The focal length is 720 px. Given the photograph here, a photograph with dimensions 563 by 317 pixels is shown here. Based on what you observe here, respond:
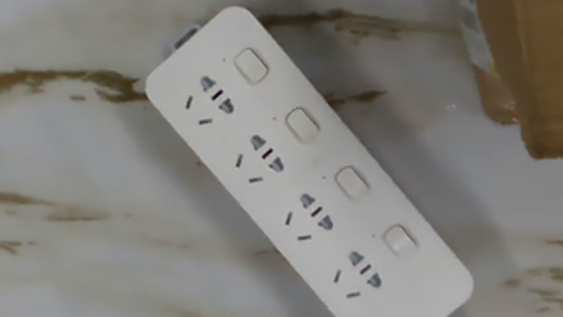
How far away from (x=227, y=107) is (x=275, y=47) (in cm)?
4.2

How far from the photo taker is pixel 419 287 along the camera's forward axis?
15.98 inches

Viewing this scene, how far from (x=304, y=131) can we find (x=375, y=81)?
0.059m

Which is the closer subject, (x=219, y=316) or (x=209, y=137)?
(x=209, y=137)

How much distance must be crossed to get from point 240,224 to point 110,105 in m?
0.104

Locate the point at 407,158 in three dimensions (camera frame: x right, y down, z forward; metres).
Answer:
(0.074, 0.000, 0.428)

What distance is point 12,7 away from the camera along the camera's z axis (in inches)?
16.46

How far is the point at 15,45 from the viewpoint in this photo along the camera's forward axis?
1.381ft

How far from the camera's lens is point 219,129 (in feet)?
1.300

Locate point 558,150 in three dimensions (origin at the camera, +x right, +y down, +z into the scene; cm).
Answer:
(10.7, -0.3, 28.2)

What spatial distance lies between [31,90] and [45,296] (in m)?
0.124

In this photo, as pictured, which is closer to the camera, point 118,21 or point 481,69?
point 481,69

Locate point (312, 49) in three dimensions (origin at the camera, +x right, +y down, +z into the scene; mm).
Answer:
(18, -64, 421)

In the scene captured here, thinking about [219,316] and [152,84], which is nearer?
[152,84]

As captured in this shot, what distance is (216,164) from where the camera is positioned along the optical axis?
0.399m

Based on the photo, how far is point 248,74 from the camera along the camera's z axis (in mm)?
392

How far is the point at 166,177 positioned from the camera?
43.0cm

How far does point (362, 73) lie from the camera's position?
42.2cm

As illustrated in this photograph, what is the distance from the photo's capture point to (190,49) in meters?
0.392

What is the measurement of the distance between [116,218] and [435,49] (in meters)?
0.212

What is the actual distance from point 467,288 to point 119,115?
22.2 cm
